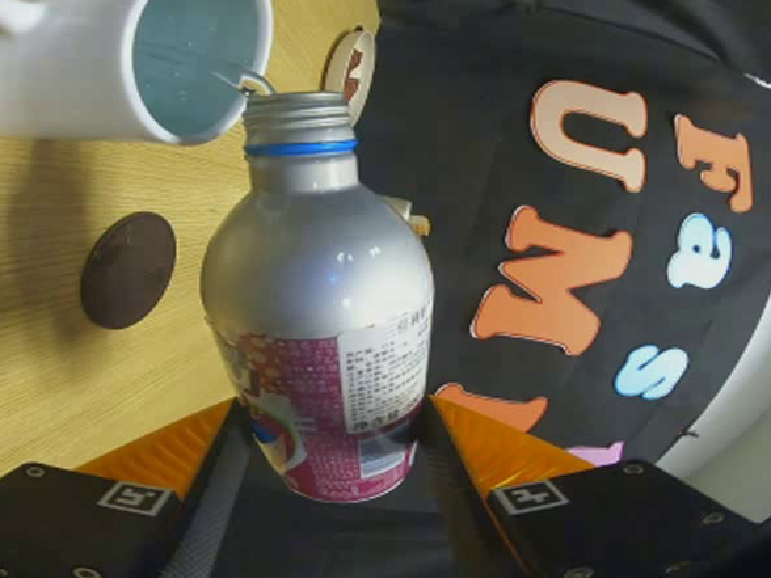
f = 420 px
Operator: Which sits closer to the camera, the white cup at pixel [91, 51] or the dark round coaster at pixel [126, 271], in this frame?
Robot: The white cup.
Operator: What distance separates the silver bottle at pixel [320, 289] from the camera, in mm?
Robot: 98 millimeters.
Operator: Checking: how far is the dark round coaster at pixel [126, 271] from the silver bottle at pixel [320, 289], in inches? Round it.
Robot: 9 inches.
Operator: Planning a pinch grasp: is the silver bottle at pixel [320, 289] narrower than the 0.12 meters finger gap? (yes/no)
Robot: Yes.
